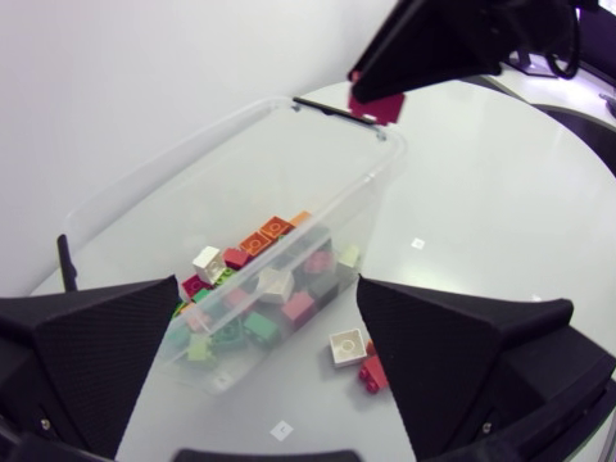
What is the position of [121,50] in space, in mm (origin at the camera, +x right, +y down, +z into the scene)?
(-308, -306, 347)

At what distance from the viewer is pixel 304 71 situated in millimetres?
746

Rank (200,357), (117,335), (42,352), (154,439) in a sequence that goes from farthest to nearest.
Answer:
(154,439), (200,357), (117,335), (42,352)

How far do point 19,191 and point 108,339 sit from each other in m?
0.485

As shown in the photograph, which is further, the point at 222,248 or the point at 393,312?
the point at 222,248

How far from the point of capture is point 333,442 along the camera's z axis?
225mm

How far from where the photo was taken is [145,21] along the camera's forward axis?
351mm

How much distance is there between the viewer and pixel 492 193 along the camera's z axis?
42.7 centimetres

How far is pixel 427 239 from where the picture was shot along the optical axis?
0.380 m

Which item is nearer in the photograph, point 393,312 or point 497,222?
point 393,312

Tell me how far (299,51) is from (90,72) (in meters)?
0.558

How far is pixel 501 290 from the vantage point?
311mm

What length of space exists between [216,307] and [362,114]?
0.133 m

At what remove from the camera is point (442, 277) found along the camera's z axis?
33.8 cm

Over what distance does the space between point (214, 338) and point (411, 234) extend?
0.299m

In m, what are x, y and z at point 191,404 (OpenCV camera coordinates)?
(-0.115, 0.189, 0.253)

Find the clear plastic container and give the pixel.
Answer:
[253, 161]

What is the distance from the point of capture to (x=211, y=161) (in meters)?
0.289
